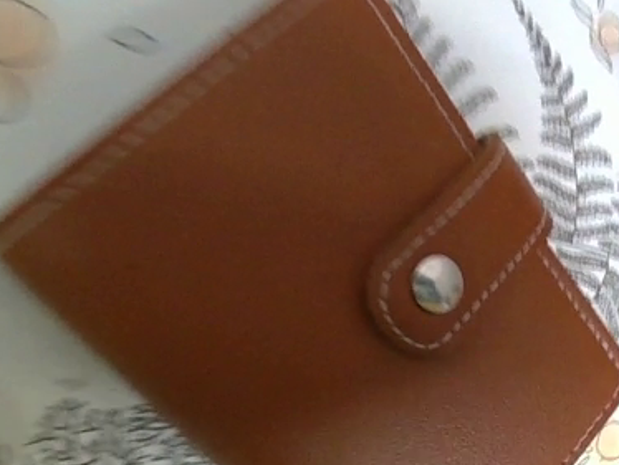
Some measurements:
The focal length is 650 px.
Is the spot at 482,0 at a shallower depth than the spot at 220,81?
No.
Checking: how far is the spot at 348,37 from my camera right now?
Depth: 107 mm.
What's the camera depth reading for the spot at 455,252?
110 mm, roughly.
